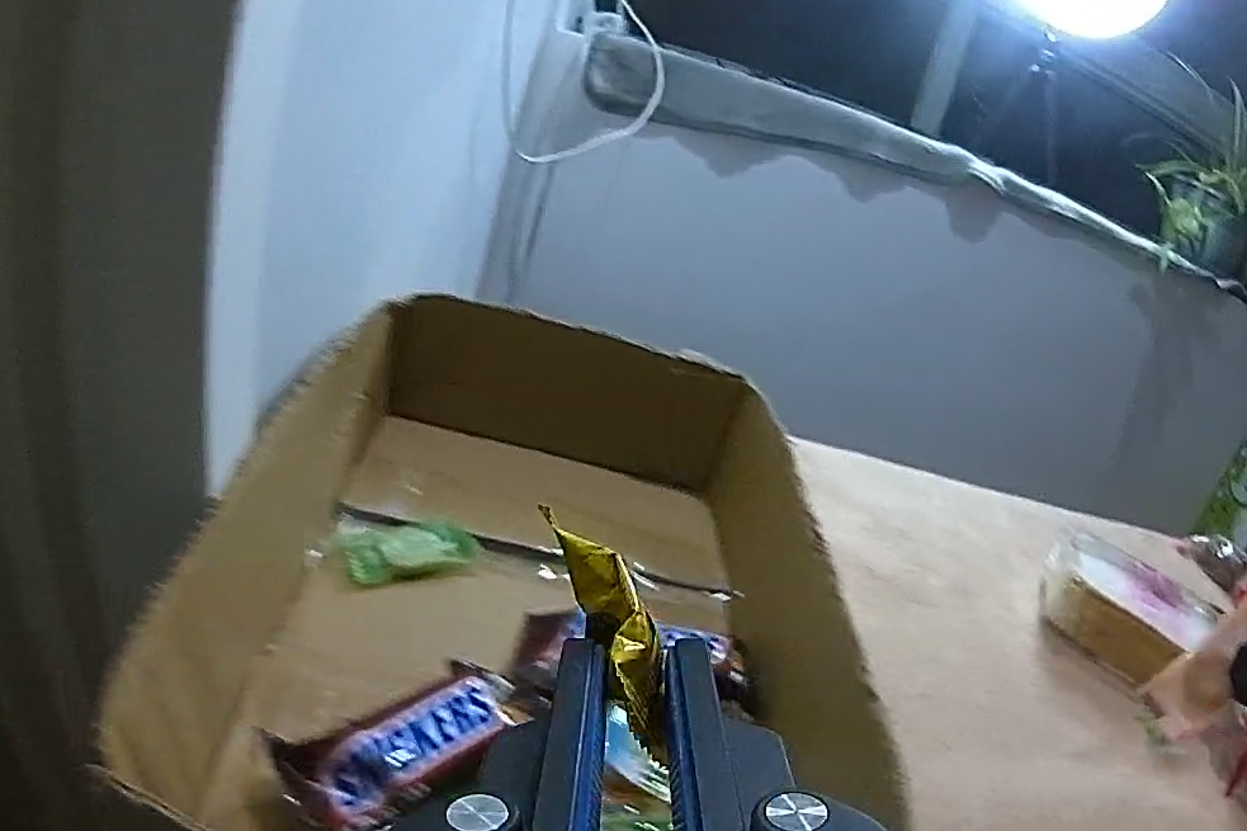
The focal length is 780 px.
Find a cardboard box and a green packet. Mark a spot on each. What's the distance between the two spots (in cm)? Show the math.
Cardboard box: at (476, 415), depth ≈ 34.8 cm
Green packet: at (412, 547), depth ≈ 27.0 cm
Offset in the image plane ≈ 5.2 cm
Depth offset = 34.8 − 27.0 = 7.8 cm
Distance = √(offset in the image plane² + depth offset²) = √(5.2² + 7.8²) = 9.4 cm
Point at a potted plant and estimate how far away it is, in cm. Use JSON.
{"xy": [1217, 198], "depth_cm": 73.3}
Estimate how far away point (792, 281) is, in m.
0.82
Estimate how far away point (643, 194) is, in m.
0.78
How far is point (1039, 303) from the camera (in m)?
0.83
